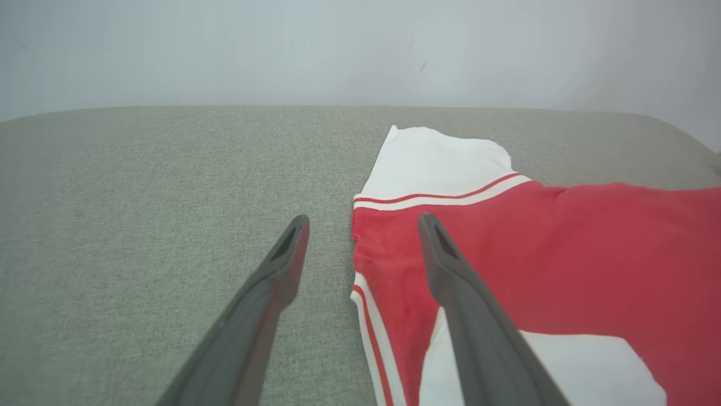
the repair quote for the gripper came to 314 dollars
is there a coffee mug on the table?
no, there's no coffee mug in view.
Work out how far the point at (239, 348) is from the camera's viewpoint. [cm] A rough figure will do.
The camera is 6 centimeters from the point at (239, 348).
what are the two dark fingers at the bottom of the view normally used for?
they're gripper fingers, used for grasping and picking things up.
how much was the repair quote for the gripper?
314 dollars
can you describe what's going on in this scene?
a red and white piece of fabric with striped trim is lying on a grey-green surface, with a pale wall behind it. two dark gripper fingers reach in from the bottom, with one over the fabric.
